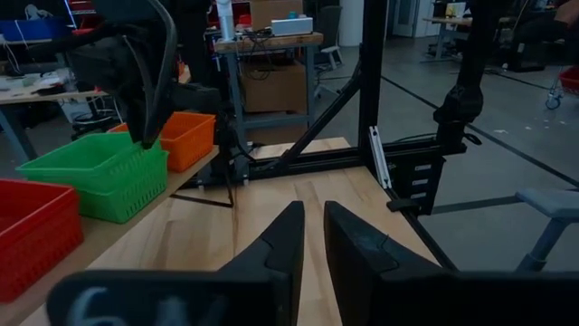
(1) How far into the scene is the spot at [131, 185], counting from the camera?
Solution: Around 14.8 inches.
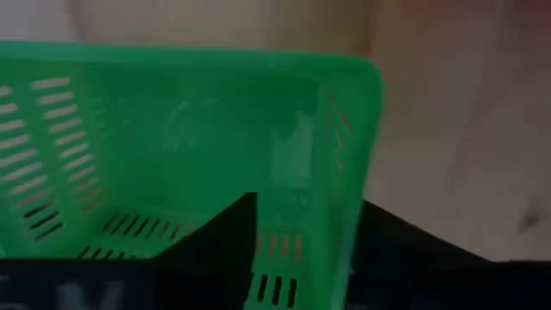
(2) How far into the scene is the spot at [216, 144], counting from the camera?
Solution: Around 5.9 inches.
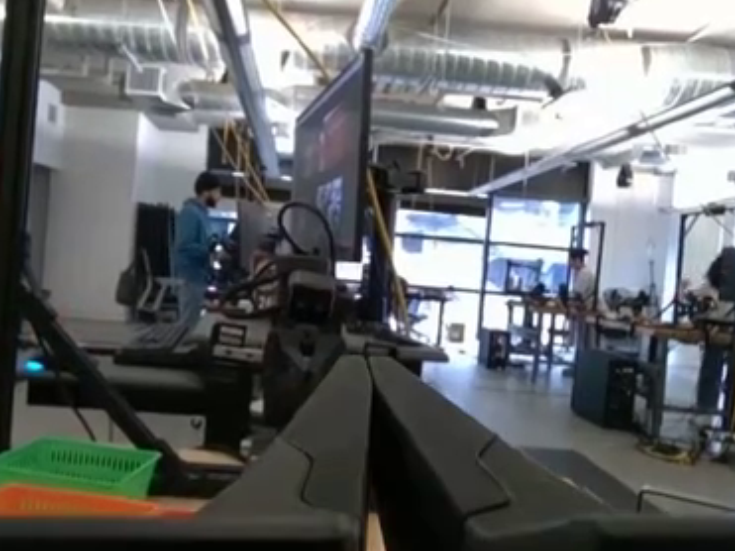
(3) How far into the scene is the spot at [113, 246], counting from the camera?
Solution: Around 196.0 inches.
